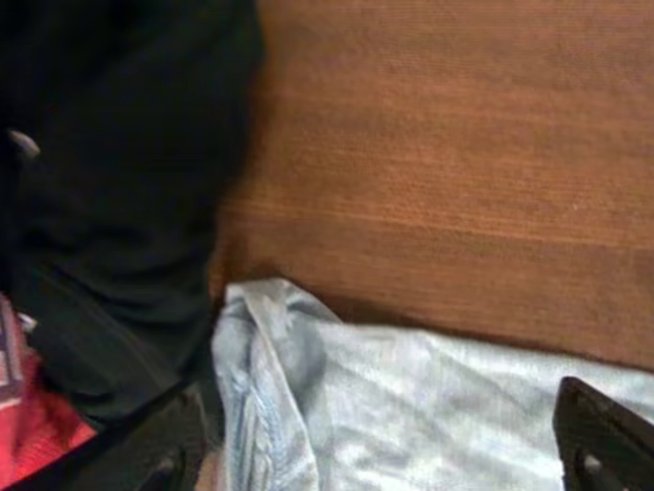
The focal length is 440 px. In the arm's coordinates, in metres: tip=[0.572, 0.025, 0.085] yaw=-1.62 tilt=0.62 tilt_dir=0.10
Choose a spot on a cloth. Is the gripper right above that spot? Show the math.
Cloth: pixel (371, 407)
Spot straight below the gripper: (400, 362)
Offset right in the image ≈ -0.012 m
Offset up in the image ≈ -0.019 m
Image right, in the arm's axes = (cos(yaw), sin(yaw)) = (cos(-1.62), sin(-1.62)) = (-0.049, -0.999)
Image up, in the arm's axes = (-sin(yaw), cos(yaw)) = (0.999, -0.049)
Move = offset right × image right + offset up × image up = -0.012 × (-0.049, -0.999) + (-0.019) × (0.999, -0.049) = (-0.018, 0.013) m
Target = tip + move = (0.572, 0.025) + (-0.018, 0.013) = (0.554, 0.038) m
Distance to move = √((-0.018)² + 0.013²) = 0.022 m
Lined up (within 0.02 m)? 0.022 ≥ 0.02, so no
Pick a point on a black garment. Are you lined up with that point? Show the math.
Black garment: pixel (119, 77)
Spot straight below the gripper: (400, 362)
Offset right in the image ≈ -0.104 m
Offset up in the image ≈ 0.106 m
Image right, in the arm's axes = (cos(yaw), sin(yaw)) = (cos(-1.62), sin(-1.62)) = (-0.049, -0.999)
Image up, in the arm's axes = (-sin(yaw), cos(yaw)) = (0.999, -0.049)
Move = offset right × image right + offset up × image up = -0.104 × (-0.049, -0.999) + 0.106 × (0.999, -0.049) = (0.111, 0.099) m
Target = tip + move = (0.572, 0.025) + (0.111, 0.099) = (0.683, 0.124) m
Distance to move = √(0.111² + 0.099²) = 0.149 m
Lined up (within 0.02 m)? 0.149 ≥ 0.02, so no
